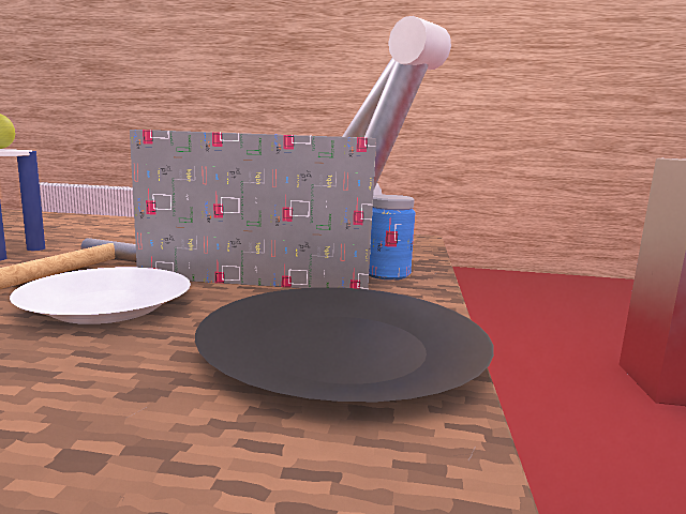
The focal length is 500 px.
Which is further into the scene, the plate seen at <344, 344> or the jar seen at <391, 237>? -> jar
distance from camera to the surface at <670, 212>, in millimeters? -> 1707
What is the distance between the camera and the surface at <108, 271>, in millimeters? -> 616
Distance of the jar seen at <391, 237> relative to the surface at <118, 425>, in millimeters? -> 443
